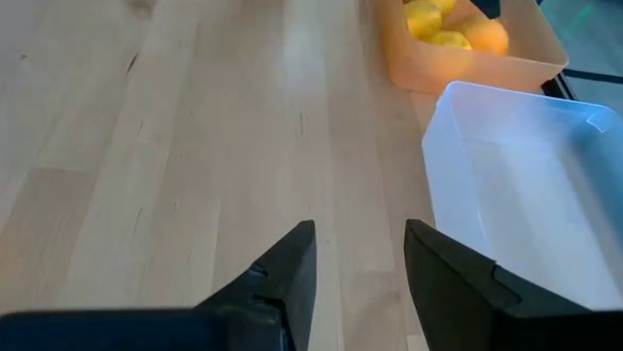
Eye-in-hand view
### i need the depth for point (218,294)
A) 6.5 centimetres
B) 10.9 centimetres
A

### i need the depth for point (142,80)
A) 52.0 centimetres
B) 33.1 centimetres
B

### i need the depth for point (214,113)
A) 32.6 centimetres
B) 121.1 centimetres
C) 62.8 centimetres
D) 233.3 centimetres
A

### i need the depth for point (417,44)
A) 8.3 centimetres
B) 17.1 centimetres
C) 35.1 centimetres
C

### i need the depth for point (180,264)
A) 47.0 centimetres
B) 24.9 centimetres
B

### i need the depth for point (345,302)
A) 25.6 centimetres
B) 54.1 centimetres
A

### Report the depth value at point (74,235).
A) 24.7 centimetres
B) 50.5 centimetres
A

